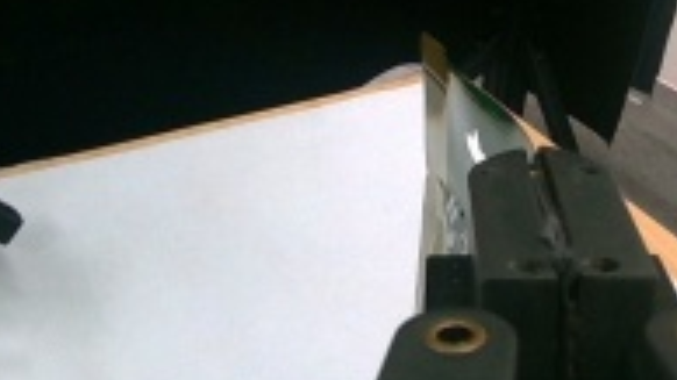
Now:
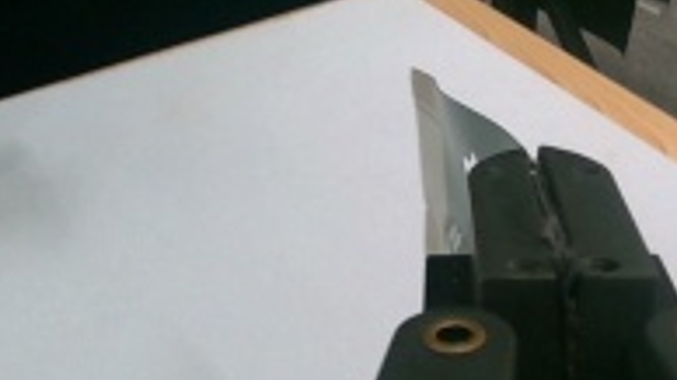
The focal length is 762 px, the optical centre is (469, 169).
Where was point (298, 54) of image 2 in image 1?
[330, 148]
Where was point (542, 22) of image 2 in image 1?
[530, 106]
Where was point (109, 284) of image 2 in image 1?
out of view
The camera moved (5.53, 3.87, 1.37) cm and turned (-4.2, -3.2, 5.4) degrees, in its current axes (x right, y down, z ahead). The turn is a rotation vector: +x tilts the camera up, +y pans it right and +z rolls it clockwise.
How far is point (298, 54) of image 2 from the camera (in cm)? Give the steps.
In image 1: (330, 148)
Lens distortion: small
Without the rotation = (330, 148) rotated by (4.2, 3.2, -5.4) degrees = (369, 104)
Disparity in x = 369 - 298 = 71 px
Pixels from centre = 369 - 469 = -100 px
Depth = (focal length * move right - pixels from centre * move ahead) / disparity = (762 * 5.53 - (-100) * 1.37) / 71 = (4213.86 - (-137)) / 71 = 4350.86 / 71 = 61.3 cm
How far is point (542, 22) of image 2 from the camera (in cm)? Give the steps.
In image 1: (530, 106)
Lens distortion: small
Without the rotation = (530, 106) rotated by (4.2, 3.2, -5.4) degrees = (565, 41)
Disparity in x = 565 - 542 = 23 px
Pixels from centre = 565 - 469 = 96 px
Depth = (focal length * move right - pixels from centre * move ahead) / disparity = (762 * 5.53 - 96 * 1.37) / 23 = (4213.86 - 131.52) / 23 = 4082.34 / 23 = 177.5 cm
